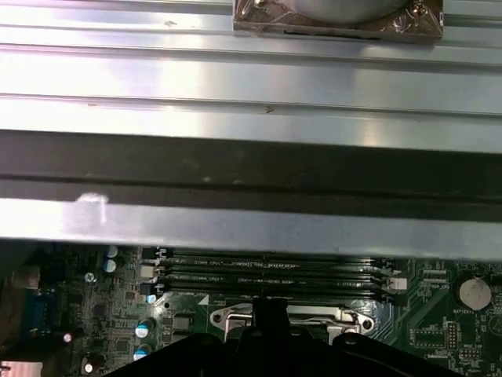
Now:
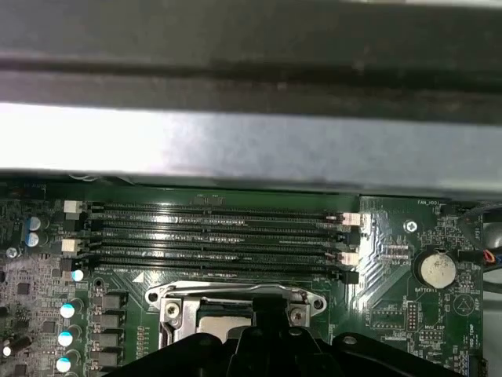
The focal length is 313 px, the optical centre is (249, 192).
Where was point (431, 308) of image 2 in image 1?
[469, 328]
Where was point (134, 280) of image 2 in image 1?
[200, 303]
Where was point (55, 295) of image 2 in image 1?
[127, 316]
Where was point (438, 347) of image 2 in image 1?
[477, 365]
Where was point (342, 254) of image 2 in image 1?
[391, 279]
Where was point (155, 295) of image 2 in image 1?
[218, 317]
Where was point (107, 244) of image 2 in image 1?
[176, 270]
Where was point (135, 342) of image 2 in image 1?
hidden
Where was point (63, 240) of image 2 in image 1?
[142, 267]
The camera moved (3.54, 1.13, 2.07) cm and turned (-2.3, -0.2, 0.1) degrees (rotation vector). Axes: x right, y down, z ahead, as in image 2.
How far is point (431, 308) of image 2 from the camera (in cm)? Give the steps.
Same point in image 1: (469, 328)
Lens distortion: small
Corrected for the turn = (469, 328) rotated by (2.3, 0.2, -0.1) degrees = (467, 313)
Parallax in x = 467 − 431 = 36 px
Pixels from centre = 467 − 249 = 218 px
Depth = (focal length × move right − pixels from centre × move ahead) ÷ parallax = (313 × 3.54 − 218 × 2.07) ÷ 36 = (1108.02 − 451.26) ÷ 36 = 656.76 ÷ 36 = 18.2 cm
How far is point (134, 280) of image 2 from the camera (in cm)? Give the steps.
Same point in image 1: (200, 303)
Lens distortion: small
Corrected for the turn = (200, 303) rotated by (2.3, 0.2, -0.1) degrees = (202, 289)
Parallax in x = 202 − 134 = 68 px
Pixels from centre = 202 − 249 = -47 px
Depth = (focal length × move right − pixels from centre × move ahead) ÷ parallax = (313 × 3.54 − (-47) × 2.07) ÷ 68 = (1108.02 − (-97.29)) ÷ 68 = 1205.31 ÷ 68 = 17.7 cm
